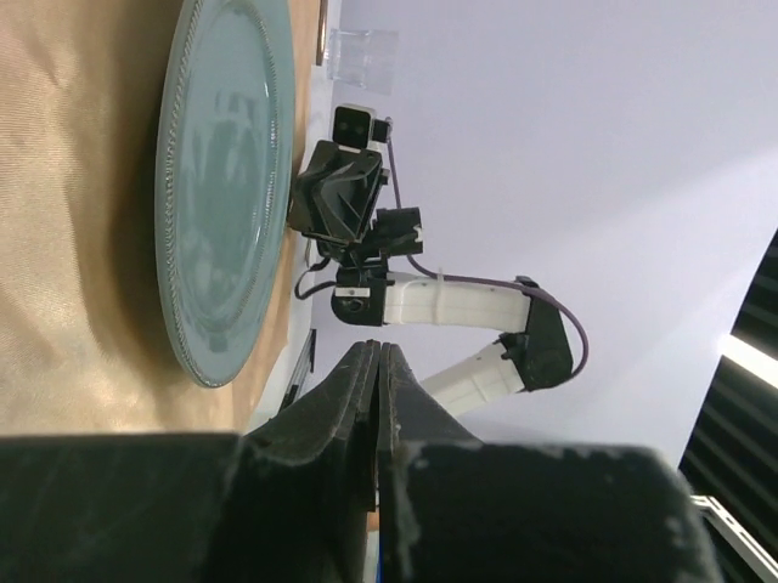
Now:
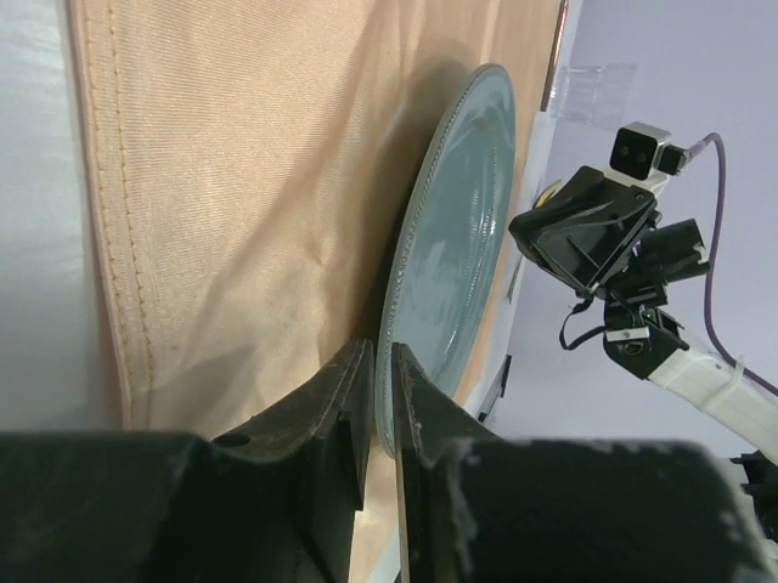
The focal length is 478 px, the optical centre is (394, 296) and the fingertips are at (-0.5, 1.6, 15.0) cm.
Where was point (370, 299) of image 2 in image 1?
[137, 174]
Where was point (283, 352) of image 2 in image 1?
[11, 197]
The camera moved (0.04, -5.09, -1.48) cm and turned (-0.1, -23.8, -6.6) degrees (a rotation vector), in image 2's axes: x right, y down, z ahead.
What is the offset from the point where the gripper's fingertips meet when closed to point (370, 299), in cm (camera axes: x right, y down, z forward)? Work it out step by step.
Match in image 1: (137, 174)
Lens distortion: small
With the camera's turn undone = (137, 174) rotated by (0.1, 23.8, 6.6) degrees = (370, 172)
Shift in y = 172 - 299 = -127 px
Pixels from centre = 172 - 296 = -124 px
Depth = (focal length * move down - pixels from centre * move ahead) / shift = (478 * (-5.09) - (-124) * (-1.48)) / (-127) = (-2433.02 - 183.52) / (-127) = -2616.54 / (-127) = 20.6 cm
Right of the camera = (x - centre x) * depth / focal length = (370 - 394) * 20.6 / 478 = -1.0 cm
Down from the camera = (y - centre y) * depth / focal length = (299 - 296) * 20.6 / 478 = 0.1 cm
Offset = (right, down, depth) - fingertips = (-1.0, 0.1, 20.6) - (-0.5, 1.6, 15.0) = (-0.5, -1.5, 5.6) cm
If I closed now, would that point be between the fingertips? no
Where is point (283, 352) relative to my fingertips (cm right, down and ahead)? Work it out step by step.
Match in image 1: (11, 197)
Lens distortion: small
With the camera's turn undone = (11, 197) rotated by (0.1, 23.8, 6.6) degrees = (277, 190)
Shift in y = 190 - 352 = -162 px
Pixels from centre = 190 - 296 = -106 px
Depth = (focal length * move down - pixels from centre * move ahead) / shift = (478 * (-5.09) - (-106) * (-1.48)) / (-162) = (-2433.02 - 156.88) / (-162) = -2589.9 / (-162) = 16.0 cm
Right of the camera = (x - centre x) * depth / focal length = (283 - 394) * 16.0 / 478 = -3.7 cm
Down from the camera = (y - centre y) * depth / focal length = (352 - 296) * 16.0 / 478 = 1.9 cm
Offset = (right, down, depth) - fingertips = (-3.7, 1.9, 16.0) - (-0.5, 1.6, 15.0) = (-3.2, 0.3, 1.0) cm
If I closed now, would that point be between the fingertips? maybe
